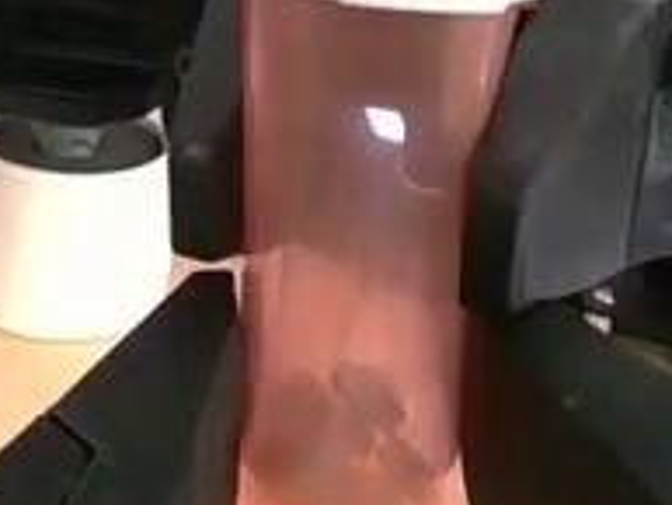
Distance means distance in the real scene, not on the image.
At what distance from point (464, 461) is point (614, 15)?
0.144ft

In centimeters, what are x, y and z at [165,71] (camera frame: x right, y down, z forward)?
(-2.5, -2.7, 16.4)

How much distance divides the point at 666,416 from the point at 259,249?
0.04 m

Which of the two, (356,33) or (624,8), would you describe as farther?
(624,8)

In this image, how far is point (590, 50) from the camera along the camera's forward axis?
0.340ft

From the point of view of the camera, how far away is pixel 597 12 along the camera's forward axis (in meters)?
0.11

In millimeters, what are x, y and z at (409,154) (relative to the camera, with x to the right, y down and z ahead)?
(6, -8, 90)

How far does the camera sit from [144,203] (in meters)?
0.46

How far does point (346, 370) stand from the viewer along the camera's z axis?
0.10 meters

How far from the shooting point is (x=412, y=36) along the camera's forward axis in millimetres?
86

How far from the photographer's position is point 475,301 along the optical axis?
9.6 centimetres

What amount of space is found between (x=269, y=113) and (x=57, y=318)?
0.39 metres

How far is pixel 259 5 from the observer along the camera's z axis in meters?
0.09

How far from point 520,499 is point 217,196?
0.04 m

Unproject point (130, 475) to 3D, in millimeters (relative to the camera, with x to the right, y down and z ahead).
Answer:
(-12, 13, 68)

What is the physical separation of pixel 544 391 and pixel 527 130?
0.97 inches

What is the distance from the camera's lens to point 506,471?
0.294 ft

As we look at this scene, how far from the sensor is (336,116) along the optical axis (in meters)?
0.09
